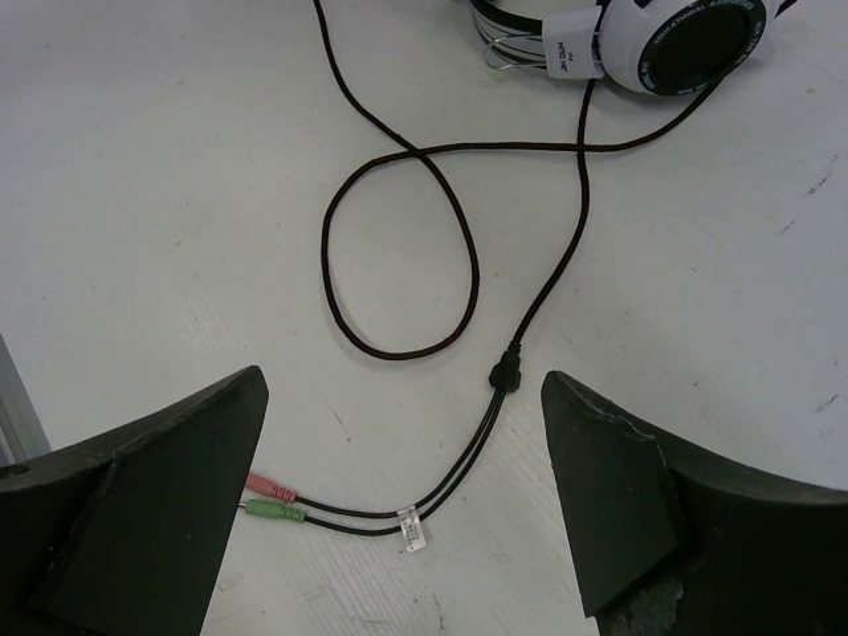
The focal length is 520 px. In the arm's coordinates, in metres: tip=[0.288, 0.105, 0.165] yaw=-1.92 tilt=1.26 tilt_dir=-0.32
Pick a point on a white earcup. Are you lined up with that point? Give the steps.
White earcup: pixel (683, 45)
Where the gripper would land, going straight down: (442, 452)
Gap right in the picture: about 0.141 m
Gap up in the picture: about 0.211 m
Picture right, in the arm's axes = (cos(yaw), sin(yaw)) = (cos(-1.92), sin(-1.92)) = (-0.342, -0.940)
Picture up, in the arm's axes = (-sin(yaw), cos(yaw)) = (0.940, -0.342)
Move = gap right * picture right + gap up * picture up = 0.141 * (-0.342, -0.940) + 0.211 * (0.940, -0.342) = (0.150, -0.205) m
Target = tip + move = (0.288, 0.105) + (0.150, -0.205) = (0.438, -0.100) m
Length of the move = sqrt(0.150^2 + (-0.205)^2) = 0.254 m
Lined up (within 0.02 m)? 0.254 >= 0.02, so no
